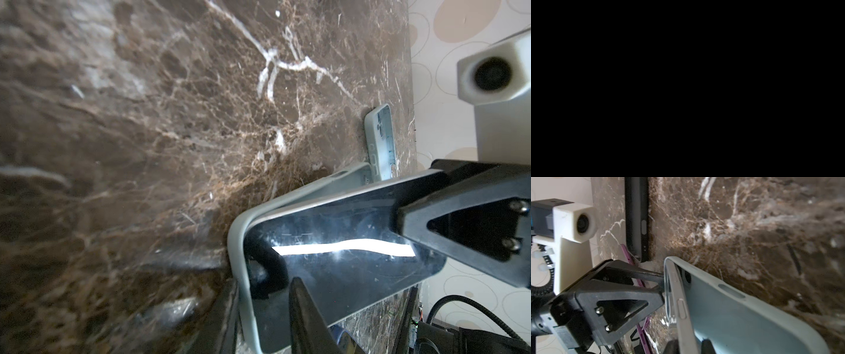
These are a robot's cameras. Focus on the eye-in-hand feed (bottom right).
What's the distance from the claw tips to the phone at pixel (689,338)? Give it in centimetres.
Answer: Roughly 2.1 centimetres.
